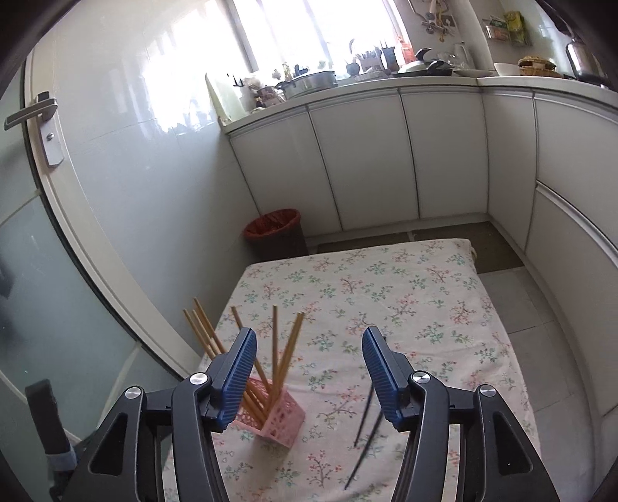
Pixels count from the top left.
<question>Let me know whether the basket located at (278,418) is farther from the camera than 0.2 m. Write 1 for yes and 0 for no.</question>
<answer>1</answer>
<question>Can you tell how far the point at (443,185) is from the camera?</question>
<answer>Roughly 0.943 m from the viewpoint.</answer>
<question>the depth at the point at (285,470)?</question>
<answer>About 0.255 m from the camera.</answer>
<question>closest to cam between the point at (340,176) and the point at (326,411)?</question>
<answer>Closer: the point at (326,411)</answer>
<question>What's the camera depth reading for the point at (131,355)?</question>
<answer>I'd estimate 0.355 m.</answer>
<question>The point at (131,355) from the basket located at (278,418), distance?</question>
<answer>Just about 0.331 m.</answer>
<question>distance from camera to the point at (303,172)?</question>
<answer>1.027 m.</answer>
